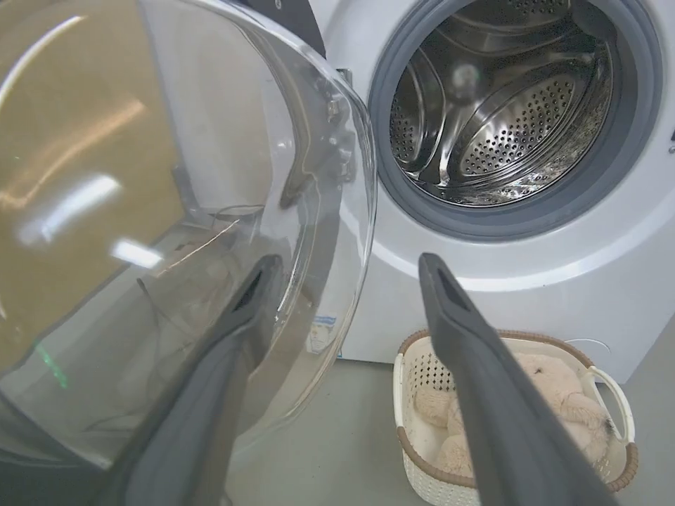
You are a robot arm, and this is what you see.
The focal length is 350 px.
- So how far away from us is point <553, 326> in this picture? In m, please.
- Around 0.531 metres.
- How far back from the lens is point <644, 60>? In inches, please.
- Approximately 12.9 inches.
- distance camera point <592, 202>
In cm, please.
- Estimated at 42.6 centimetres.
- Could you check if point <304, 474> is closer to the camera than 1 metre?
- Yes.
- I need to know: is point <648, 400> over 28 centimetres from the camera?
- Yes.
